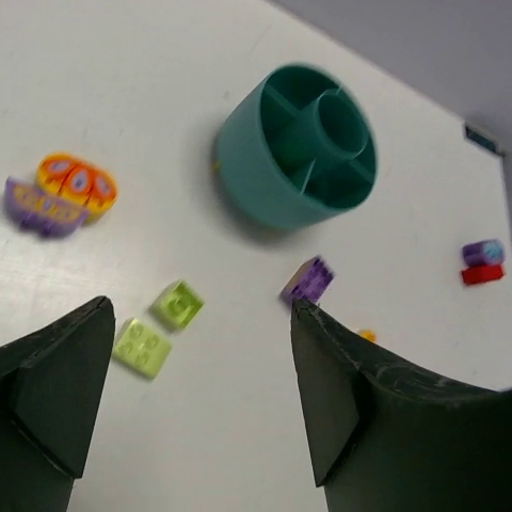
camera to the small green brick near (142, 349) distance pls 34.0 centimeters
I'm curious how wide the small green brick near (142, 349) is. 4.2 centimeters
